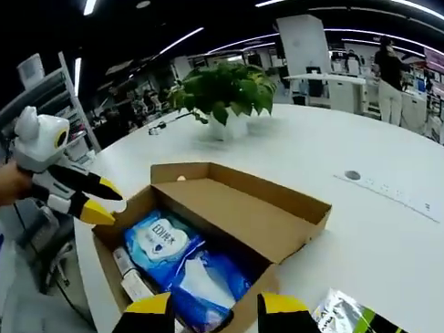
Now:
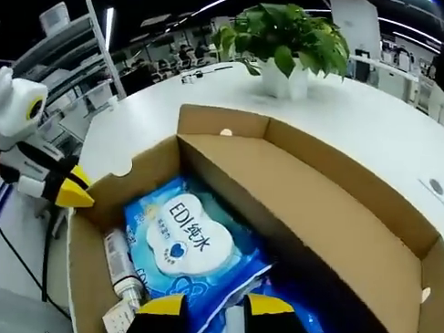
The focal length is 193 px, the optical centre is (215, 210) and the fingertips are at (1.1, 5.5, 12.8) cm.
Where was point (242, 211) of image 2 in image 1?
[192, 222]
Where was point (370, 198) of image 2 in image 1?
[278, 200]
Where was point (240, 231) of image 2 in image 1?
[190, 230]
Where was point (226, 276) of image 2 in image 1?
[183, 251]
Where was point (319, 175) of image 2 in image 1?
[243, 194]
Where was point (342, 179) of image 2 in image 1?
[259, 193]
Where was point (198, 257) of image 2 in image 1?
[170, 248]
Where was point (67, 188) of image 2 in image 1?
[89, 207]
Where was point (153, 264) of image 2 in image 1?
[146, 258]
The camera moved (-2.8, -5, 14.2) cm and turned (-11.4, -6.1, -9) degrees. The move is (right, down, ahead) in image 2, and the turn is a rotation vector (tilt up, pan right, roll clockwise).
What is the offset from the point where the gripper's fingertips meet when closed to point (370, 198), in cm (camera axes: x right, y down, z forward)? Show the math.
In image 1: (278, 200)
Lens distortion: too large to triangulate
Depth ≈ 16.6 cm
Right of the camera ≈ 17.7 cm
Down from the camera ≈ -1.4 cm
Offset = (right, down, depth) − fingertips = (17.7, -1.4, 16.6) − (1.1, 5.5, 12.8) = (16.6, -6.9, 3.8) cm
Is that point where the fingertips would close? no
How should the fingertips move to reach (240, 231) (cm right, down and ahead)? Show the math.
In image 1: (190, 230)
Lens distortion: small
With the camera's turn undone = (190, 230) rotated by (11.4, 6.1, 9) degrees = (211, 189)
Shift in y = 189 − 231 = -42 px
Pixels from centre = 189 − 210 = -21 px
Depth = (focal length × move down − pixels from centre × move ahead) / shift = (193 × (-5) − (-21) × 14.2) / (-42) = (-965 − (-298.2)) / (-42) = -666.8 / (-42) = 15.9 cm
Right of the camera = (x − centre x) × depth / focal length = (240 − 215) × 15.9 / 193 = 2.1 cm
Down from the camera = (y − centre y) × depth / focal length = (231 − 210) × 15.9 / 193 = 1.7 cm
Offset = (right, down, depth) − fingertips = (2.1, 1.7, 15.9) − (1.1, 5.5, 12.8) = (1.0, -3.8, 3.1) cm
Is that point where the fingertips would close? no
